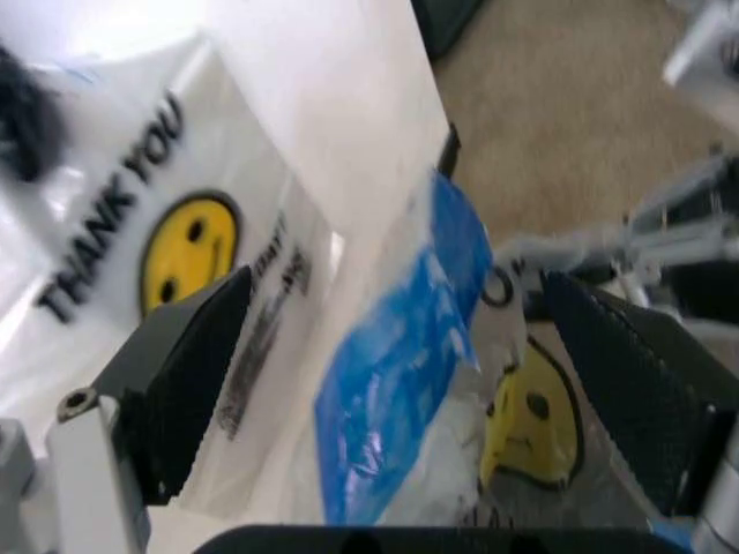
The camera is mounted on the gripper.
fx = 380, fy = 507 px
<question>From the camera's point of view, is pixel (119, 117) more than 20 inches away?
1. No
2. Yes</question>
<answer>1</answer>
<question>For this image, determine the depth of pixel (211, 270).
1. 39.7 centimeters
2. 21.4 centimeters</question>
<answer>1</answer>
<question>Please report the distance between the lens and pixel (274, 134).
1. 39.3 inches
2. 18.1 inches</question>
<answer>2</answer>
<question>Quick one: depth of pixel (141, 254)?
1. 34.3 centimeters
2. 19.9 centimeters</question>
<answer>1</answer>
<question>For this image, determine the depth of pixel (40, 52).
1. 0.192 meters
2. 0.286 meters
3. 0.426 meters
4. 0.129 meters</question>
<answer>2</answer>
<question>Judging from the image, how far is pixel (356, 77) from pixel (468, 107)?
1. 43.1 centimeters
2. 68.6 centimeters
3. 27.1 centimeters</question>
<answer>1</answer>
